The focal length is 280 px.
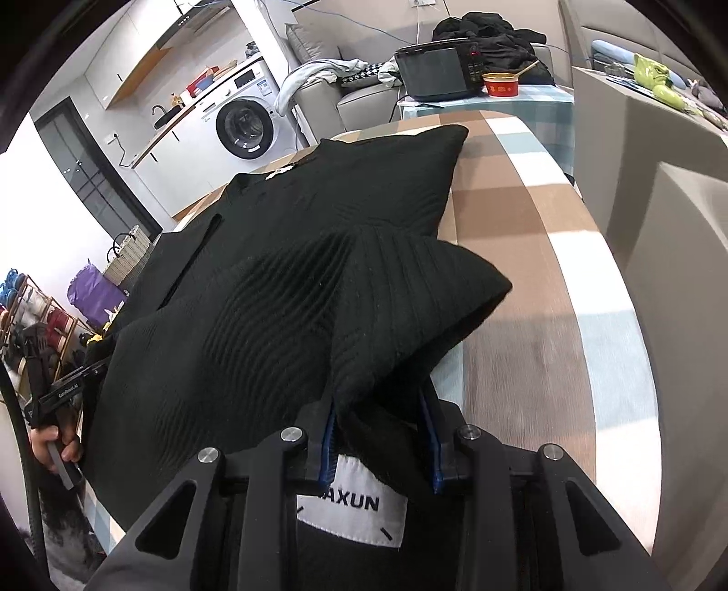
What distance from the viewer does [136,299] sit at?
12.54 inches

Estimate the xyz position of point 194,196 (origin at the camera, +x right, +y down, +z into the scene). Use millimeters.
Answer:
(-2108, -1369, 2535)

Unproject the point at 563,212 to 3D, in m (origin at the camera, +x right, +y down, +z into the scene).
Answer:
(0.154, -0.083, 0.179)

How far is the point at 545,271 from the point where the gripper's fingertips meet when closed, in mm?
132

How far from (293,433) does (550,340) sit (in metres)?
0.139

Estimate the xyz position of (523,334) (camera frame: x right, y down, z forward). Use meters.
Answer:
(0.084, 0.011, 0.143)

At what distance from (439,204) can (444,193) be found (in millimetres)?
17

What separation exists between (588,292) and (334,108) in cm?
194.1

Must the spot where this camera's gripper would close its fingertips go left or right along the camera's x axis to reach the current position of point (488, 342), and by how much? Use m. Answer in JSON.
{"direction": "right", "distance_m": 0.062}

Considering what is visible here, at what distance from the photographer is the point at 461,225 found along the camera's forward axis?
7.89 inches

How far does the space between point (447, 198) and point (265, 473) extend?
235 millimetres

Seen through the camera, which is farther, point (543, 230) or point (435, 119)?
point (435, 119)

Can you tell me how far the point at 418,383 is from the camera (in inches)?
4.25

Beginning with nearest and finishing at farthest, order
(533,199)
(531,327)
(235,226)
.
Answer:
(531,327) → (533,199) → (235,226)

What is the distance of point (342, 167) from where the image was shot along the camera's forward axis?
31.2cm

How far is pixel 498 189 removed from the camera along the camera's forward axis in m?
0.213

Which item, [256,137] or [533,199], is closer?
[533,199]

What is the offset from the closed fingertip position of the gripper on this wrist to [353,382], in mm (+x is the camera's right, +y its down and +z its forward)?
(-8, -13, -36)

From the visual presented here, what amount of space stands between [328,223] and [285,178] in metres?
0.191

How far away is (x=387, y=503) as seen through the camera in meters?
0.109

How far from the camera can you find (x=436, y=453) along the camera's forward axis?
74 millimetres

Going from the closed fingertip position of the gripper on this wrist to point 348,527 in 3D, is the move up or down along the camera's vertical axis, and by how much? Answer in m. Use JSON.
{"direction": "down", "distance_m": 0.068}

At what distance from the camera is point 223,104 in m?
1.539

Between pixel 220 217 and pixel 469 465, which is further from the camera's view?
pixel 220 217

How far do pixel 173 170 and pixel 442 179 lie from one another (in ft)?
11.359

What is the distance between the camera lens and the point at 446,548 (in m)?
0.090

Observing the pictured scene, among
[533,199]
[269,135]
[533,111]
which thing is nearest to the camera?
[533,199]
